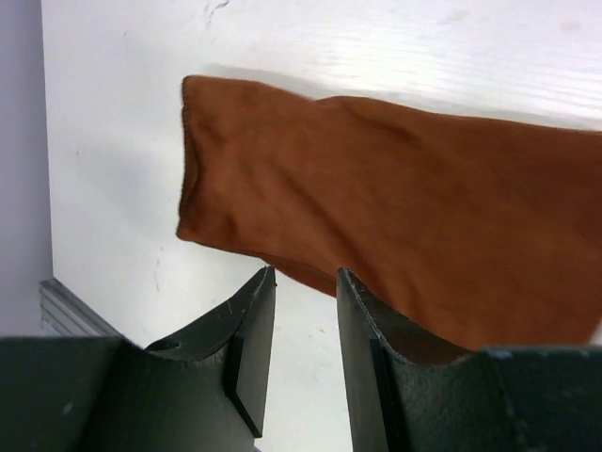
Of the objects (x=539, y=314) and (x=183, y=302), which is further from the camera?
(x=183, y=302)

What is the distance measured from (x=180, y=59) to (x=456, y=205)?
0.282 meters

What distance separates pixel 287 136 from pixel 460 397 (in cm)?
27.4

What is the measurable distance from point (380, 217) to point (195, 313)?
0.255m

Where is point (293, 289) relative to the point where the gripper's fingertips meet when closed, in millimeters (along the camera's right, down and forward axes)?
(-13, 33, 182)

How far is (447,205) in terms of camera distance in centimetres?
23.8

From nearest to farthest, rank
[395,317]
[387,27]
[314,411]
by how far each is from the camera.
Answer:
[395,317]
[387,27]
[314,411]

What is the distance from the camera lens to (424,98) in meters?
0.237

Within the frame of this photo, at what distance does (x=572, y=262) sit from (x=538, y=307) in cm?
3.3

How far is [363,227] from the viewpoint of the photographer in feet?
0.892

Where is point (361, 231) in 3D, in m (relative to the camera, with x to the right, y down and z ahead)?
(0.039, -0.001, 0.273)

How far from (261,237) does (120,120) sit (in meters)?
0.232

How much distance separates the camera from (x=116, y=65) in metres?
0.397

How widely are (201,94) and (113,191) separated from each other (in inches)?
8.05

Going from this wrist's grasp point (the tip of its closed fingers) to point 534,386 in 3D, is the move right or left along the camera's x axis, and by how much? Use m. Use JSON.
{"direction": "right", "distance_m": 0.021}

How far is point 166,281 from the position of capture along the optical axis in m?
0.432

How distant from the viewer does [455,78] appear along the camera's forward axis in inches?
8.85

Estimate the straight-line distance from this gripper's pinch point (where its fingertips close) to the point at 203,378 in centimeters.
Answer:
10.0

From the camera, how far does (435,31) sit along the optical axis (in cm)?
22.5

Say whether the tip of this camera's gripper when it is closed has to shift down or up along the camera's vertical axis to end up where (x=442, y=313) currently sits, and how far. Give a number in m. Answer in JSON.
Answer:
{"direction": "down", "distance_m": 0.038}

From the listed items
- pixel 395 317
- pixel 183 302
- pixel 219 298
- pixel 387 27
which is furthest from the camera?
pixel 183 302

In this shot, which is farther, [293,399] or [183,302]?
[183,302]

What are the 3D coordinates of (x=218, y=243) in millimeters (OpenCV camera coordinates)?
(-81, 10, 332)

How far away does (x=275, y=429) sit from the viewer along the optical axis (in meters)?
0.388

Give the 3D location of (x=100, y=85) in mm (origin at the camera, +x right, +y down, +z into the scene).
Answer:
(-239, -168, 420)

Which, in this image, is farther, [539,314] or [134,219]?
[134,219]

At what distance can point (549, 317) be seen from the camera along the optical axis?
21.8 centimetres
